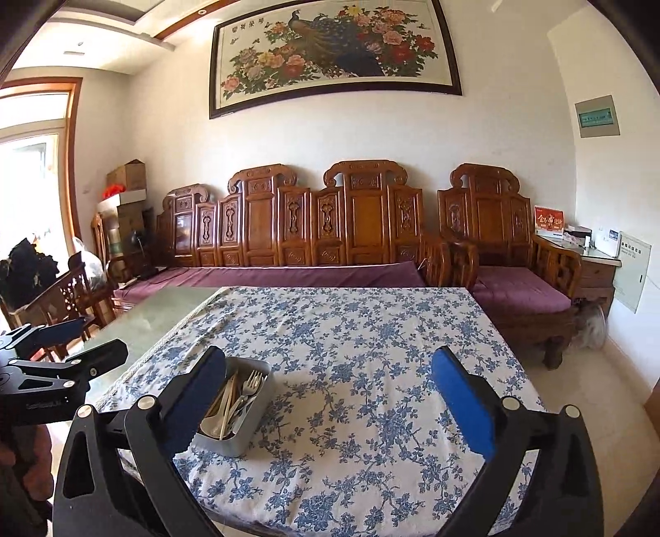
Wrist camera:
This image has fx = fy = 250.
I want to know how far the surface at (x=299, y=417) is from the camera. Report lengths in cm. 41.3 centimeters
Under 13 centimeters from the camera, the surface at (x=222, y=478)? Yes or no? no
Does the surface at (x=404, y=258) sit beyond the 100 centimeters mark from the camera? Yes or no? yes
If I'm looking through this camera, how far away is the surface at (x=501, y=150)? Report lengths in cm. 125.6 centimeters
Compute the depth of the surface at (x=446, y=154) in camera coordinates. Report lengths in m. 1.363 meters
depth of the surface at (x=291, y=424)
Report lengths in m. 0.397 meters
